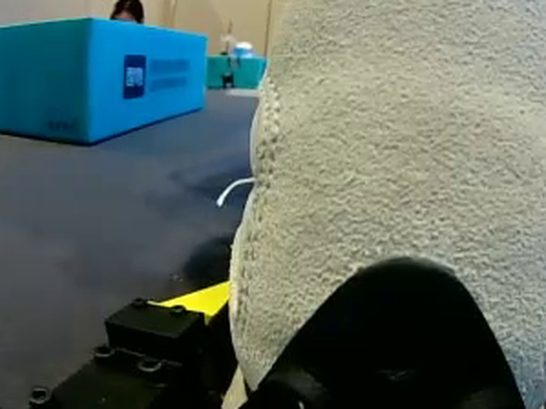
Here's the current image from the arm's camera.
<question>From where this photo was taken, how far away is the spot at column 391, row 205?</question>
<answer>5.2 centimeters</answer>
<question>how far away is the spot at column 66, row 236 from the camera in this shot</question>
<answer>21.0 centimeters</answer>
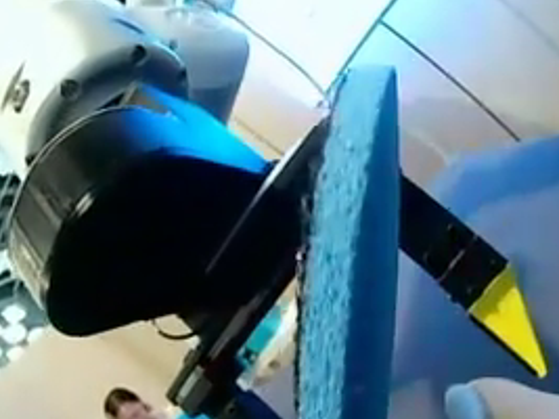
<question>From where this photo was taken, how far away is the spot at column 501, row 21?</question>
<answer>184.3 centimeters</answer>
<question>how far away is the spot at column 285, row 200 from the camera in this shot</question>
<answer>15.4 centimeters</answer>
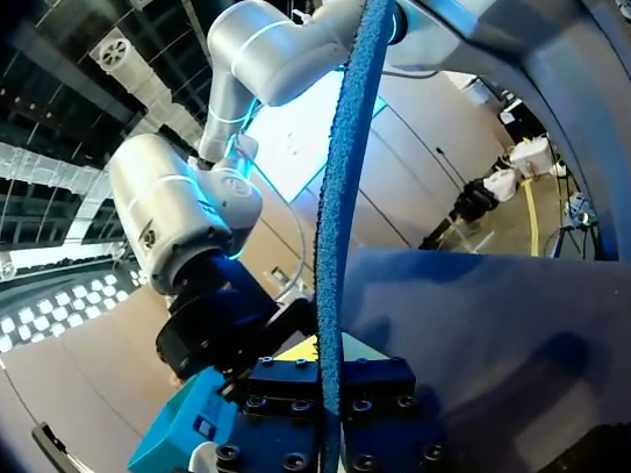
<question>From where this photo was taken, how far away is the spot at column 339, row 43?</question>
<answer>27.4 centimeters</answer>
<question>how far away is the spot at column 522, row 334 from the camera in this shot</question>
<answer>16.8 centimeters</answer>
